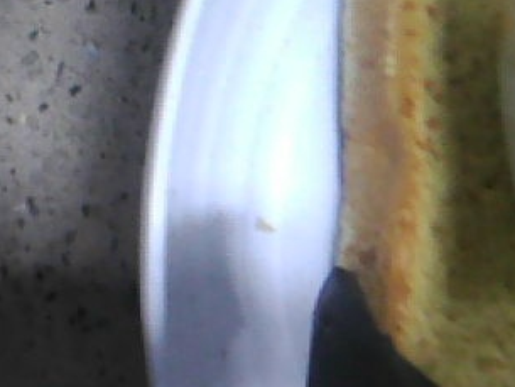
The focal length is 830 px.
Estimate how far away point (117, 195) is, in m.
0.150
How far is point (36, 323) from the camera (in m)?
0.144
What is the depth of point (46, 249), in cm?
14.4
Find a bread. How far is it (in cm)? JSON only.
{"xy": [436, 244], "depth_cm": 15.2}
